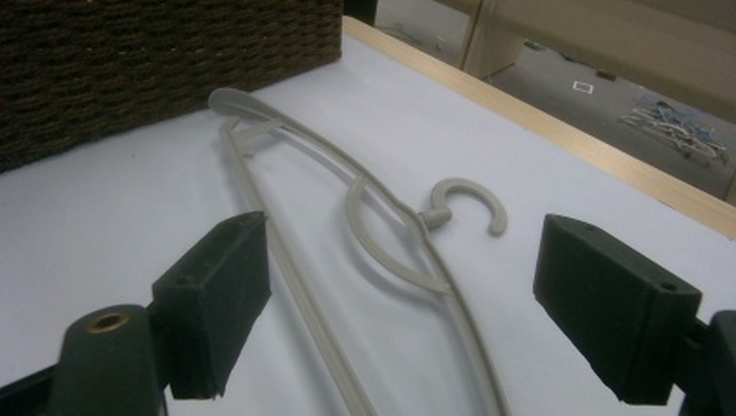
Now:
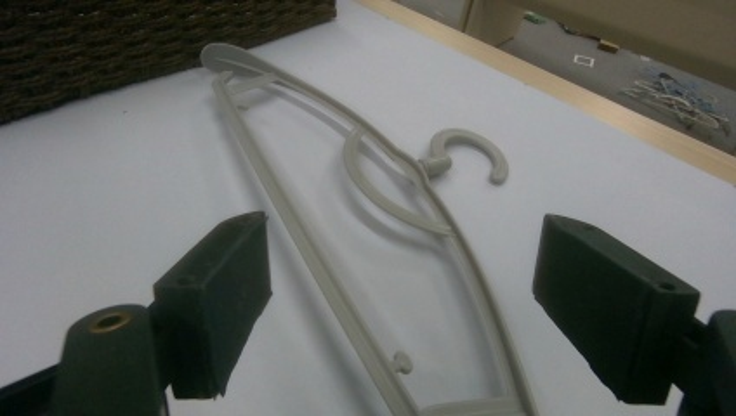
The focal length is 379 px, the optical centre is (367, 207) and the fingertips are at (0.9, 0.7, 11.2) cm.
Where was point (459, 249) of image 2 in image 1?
[458, 309]
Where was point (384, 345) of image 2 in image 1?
[382, 409]
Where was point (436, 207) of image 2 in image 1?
[435, 262]
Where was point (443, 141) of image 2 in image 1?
[444, 191]
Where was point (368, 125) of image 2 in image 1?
[370, 175]
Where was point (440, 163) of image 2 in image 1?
[439, 216]
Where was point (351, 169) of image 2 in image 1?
[352, 220]
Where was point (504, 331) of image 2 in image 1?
[501, 398]
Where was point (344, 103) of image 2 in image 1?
[346, 150]
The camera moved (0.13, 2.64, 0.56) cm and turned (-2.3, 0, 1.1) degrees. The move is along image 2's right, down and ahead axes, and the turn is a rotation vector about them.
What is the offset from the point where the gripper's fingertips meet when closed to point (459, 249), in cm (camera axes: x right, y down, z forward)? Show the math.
Match in image 1: (458, 309)
Lens distortion: small
Without the rotation = (458, 309) rotated by (2.3, 0, -1.1) degrees = (459, 291)
Disparity in y = 291 - 249 = 42 px
Pixels from centre = 291 - 207 = 84 px
Depth = (focal length * move down - pixels from centre * move ahead) / disparity = (379 * 2.64 - 84 * 0.56) / 42 = (1000.56 - 47.04) / 42 = 953.52 / 42 = 22.7 cm
Right of the camera = (x - centre x) * depth / focal length = (459 - 367) * 22.7 / 379 = 5.5 cm
Down from the camera = (y - centre y) * depth / focal length = (249 - 207) * 22.7 / 379 = 2.5 cm
From the fingertips = (right, down, depth) - fingertips = (5.5, 2.5, 22.7) - (0.9, 0.7, 11.2) = (4.6, 1.8, 11.5) cm
Is that point where the fingertips would close? no
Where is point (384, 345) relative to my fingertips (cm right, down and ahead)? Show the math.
Match in image 1: (382, 409)
Lens distortion: small
Without the rotation = (382, 409) rotated by (2.3, 0, -1.1) degrees = (385, 390)
Disparity in y = 390 - 345 = 45 px
Pixels from centre = 390 - 207 = 183 px
Depth = (focal length * move down - pixels from centre * move ahead) / disparity = (379 * 2.64 - 183 * 0.56) / 45 = (1000.56 - 102.48) / 45 = 898.08 / 45 = 20.0 cm
Right of the camera = (x - centre x) * depth / focal length = (384 - 367) * 20.0 / 379 = 0.9 cm
Down from the camera = (y - centre y) * depth / focal length = (345 - 207) * 20.0 / 379 = 7.3 cm
From the fingertips = (right, down, depth) - fingertips = (0.9, 7.3, 20.0) - (0.9, 0.7, 11.2) = (0.0, 6.6, 8.8) cm
Is that point where the fingertips would close? no
